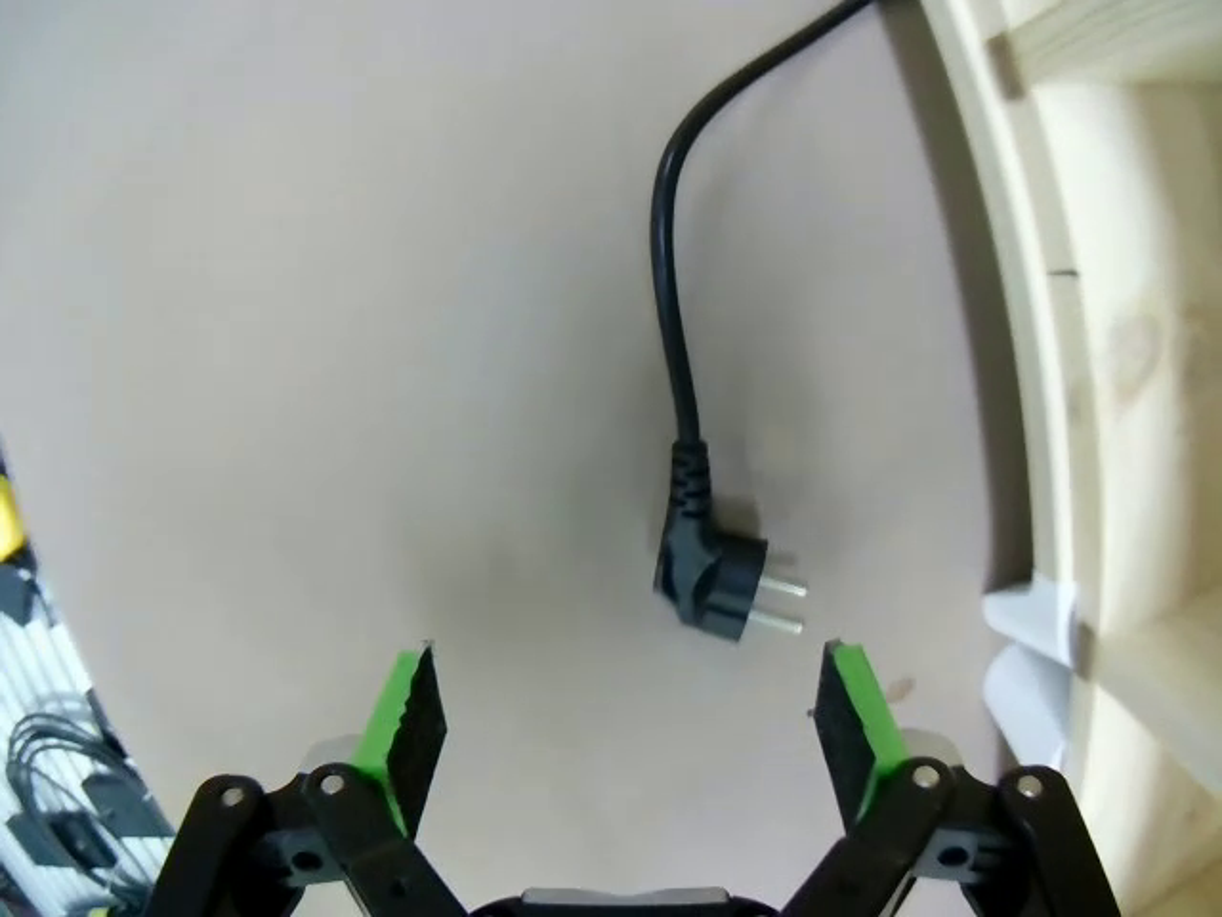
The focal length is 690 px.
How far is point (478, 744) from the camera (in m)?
0.26
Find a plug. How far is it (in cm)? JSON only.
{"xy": [711, 568], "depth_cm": 21.8}
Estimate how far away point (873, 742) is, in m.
0.10
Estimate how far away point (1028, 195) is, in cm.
16.2
